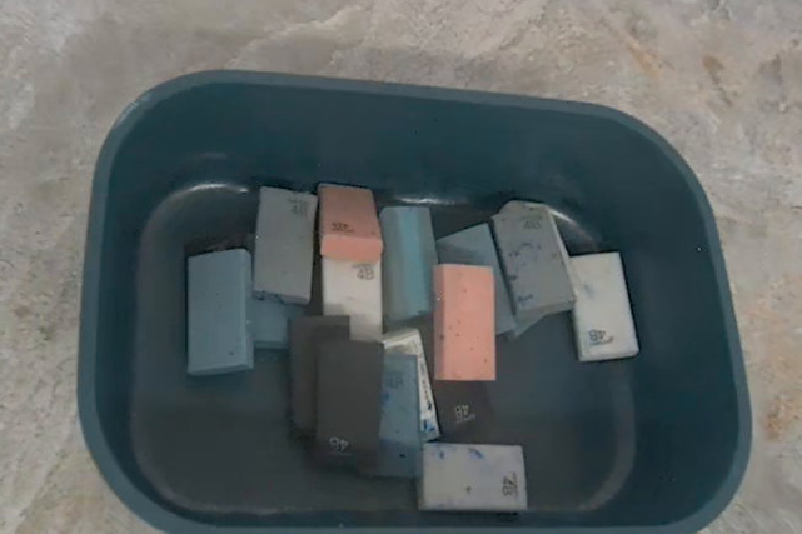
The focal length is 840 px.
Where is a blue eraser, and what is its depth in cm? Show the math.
Pixel: (224, 269)
Edges: (218, 252), (220, 373)
Span in pixels = sqrt((220 - 218)**2 + (373 - 252)**2) = 121 px
True span ~ 4.5 cm
Depth = focal length * true span / span in pixels = 840 * 4.5 / 121 = 31.2 cm
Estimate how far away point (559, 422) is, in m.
0.37
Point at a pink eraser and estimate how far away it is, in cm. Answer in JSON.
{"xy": [466, 284], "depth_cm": 34.1}
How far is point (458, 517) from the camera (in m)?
0.34
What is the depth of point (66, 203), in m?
0.36
